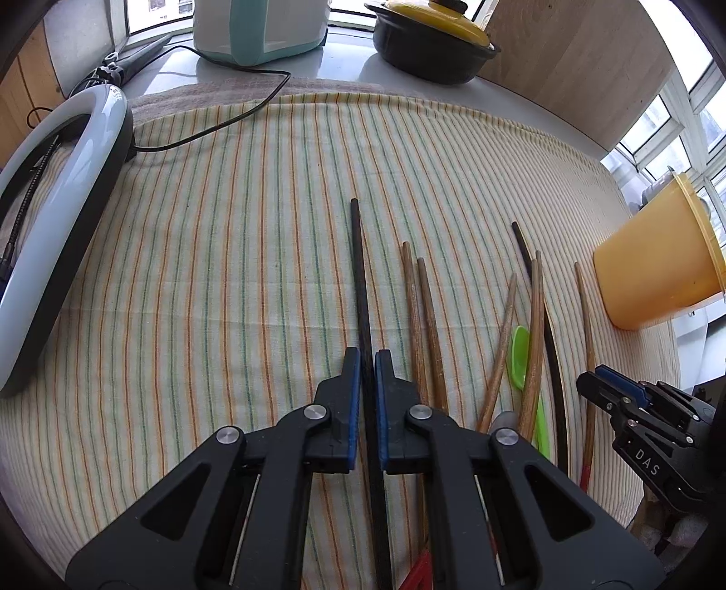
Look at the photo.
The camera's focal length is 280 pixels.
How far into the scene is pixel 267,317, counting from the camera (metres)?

That's 0.123 m.

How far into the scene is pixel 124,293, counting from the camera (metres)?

That's 0.105 m.

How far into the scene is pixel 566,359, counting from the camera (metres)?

That's 0.160 m.

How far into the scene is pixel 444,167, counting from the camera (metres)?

That's 0.196 m.

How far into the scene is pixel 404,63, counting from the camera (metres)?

That's 0.258 m.

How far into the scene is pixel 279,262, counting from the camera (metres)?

That's 0.135 m.

